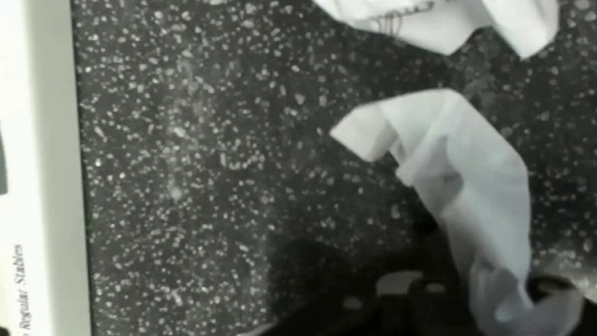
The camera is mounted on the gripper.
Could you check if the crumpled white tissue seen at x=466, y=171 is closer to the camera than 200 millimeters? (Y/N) Y
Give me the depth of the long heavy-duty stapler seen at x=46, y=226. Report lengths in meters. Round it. 0.21 meters
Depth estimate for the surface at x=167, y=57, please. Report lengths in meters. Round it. 0.20 meters
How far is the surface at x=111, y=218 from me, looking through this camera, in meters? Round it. 0.22 meters
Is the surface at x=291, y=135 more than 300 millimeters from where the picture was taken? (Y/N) N
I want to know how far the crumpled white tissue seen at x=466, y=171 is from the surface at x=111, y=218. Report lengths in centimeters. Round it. 14 centimeters
